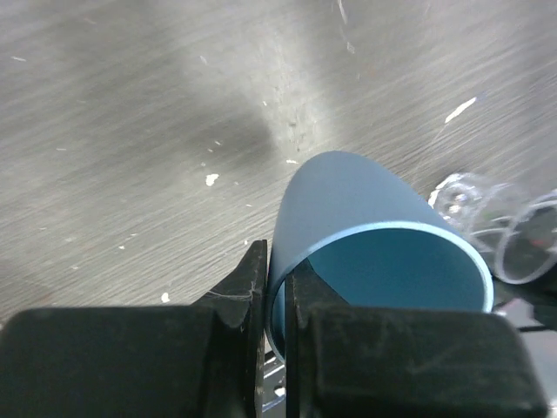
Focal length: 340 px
<question>The surface at (459, 19) and the surface at (530, 81): which one is nearer to the camera?</question>
<answer>The surface at (459, 19), by the look of it.</answer>
<question>Let me know the depth of the surface at (195, 215).</question>
<answer>I'd say 26.1 cm.</answer>
<question>Let me know the depth of the surface at (498, 212).</question>
<answer>Maybe 28.9 cm.</answer>
<question>Estimate the real-world distance between the surface at (95, 303) and the surface at (195, 215).</question>
<answer>My estimate is 10.3 cm.</answer>
<question>Length of the straight line joining the surface at (459, 19) and the surface at (155, 250)?</question>
<answer>They're about 30.7 cm apart.</answer>
